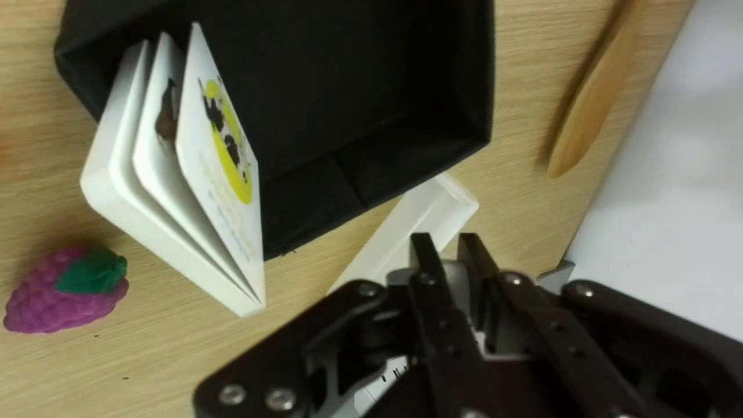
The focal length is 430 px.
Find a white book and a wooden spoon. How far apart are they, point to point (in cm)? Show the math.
White book: pixel (169, 180), depth ≈ 14.1 cm
Wooden spoon: pixel (599, 87), depth ≈ 34.4 cm
Offset across the image ≈ 26.7 cm
Depth offset = 34.4 - 14.1 = 20.3 cm
Distance = √(offset across the image² + depth offset²) = √(26.7² + 20.3²) = 33.5 cm
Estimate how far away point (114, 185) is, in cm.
12.5
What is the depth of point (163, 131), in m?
0.147
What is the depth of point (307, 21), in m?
0.219
